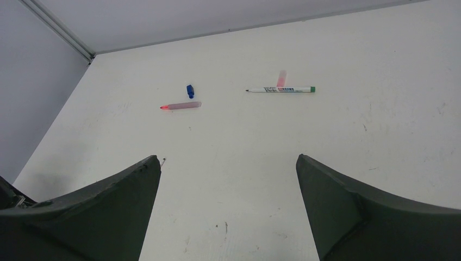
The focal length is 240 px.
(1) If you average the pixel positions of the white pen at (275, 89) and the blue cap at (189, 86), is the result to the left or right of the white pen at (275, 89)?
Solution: left
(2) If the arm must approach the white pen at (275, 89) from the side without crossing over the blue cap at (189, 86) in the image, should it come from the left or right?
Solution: right
